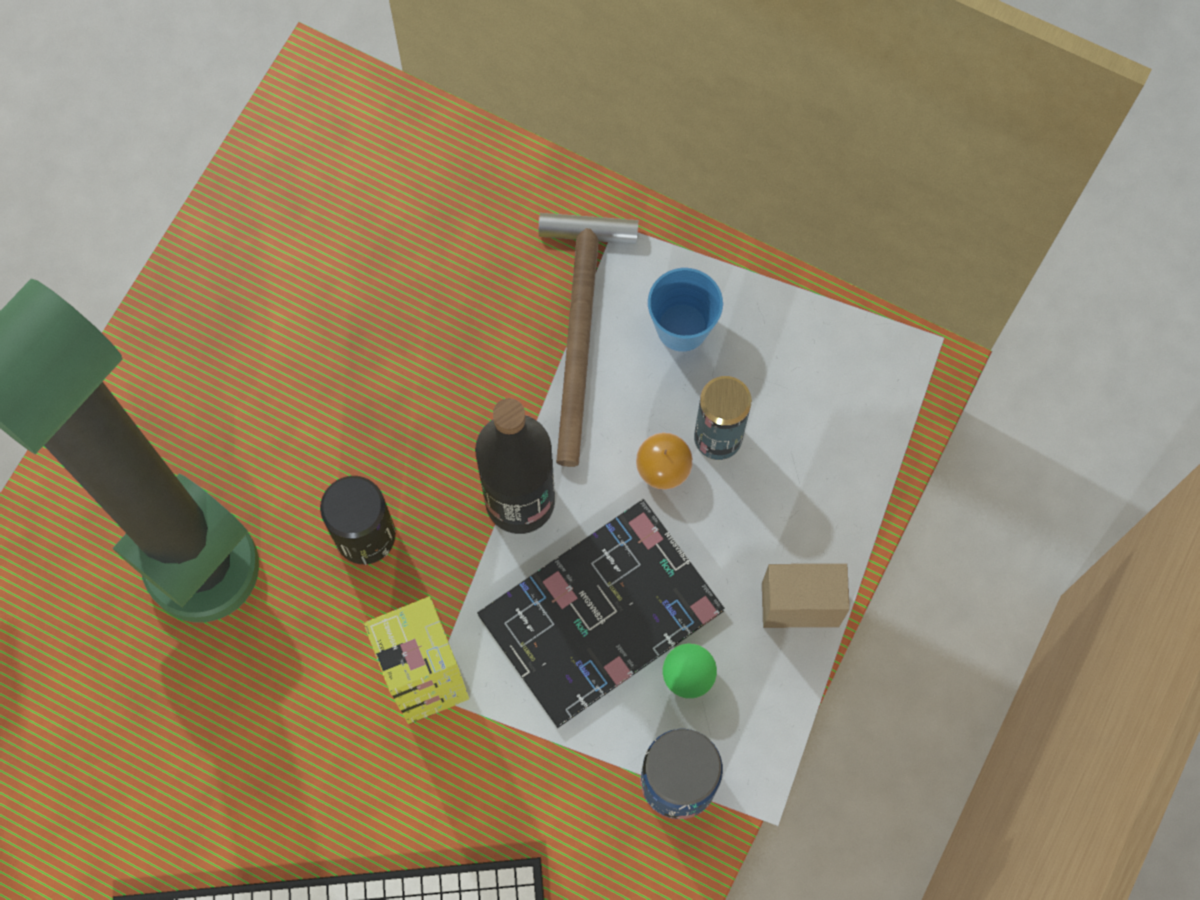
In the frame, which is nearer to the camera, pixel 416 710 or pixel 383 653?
pixel 383 653

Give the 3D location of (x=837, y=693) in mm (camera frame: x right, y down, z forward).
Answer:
(340, 348, 2770)

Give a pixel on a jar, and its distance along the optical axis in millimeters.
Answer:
(681, 773), 1894 millimeters

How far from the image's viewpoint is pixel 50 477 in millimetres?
2096

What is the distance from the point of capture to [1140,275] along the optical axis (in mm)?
2961

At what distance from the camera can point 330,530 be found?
1.958m

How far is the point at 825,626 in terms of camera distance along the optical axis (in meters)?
2.045

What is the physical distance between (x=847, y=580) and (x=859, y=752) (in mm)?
834

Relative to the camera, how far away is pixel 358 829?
6.521ft

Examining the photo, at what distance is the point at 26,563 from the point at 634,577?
25.57 inches

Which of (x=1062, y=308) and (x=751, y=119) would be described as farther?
(x=1062, y=308)

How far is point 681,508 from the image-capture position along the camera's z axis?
208.8cm

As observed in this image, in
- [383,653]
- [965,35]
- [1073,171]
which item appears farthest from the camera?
[1073,171]

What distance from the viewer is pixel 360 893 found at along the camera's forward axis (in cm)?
195.2

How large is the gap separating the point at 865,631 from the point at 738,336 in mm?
792

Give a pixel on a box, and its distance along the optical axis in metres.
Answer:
(805, 595), 1.970 metres

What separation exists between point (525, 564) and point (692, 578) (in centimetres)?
17.9

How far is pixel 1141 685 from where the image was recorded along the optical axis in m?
1.870

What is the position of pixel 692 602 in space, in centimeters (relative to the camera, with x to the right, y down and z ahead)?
(9.8, 16.1, 204.3)
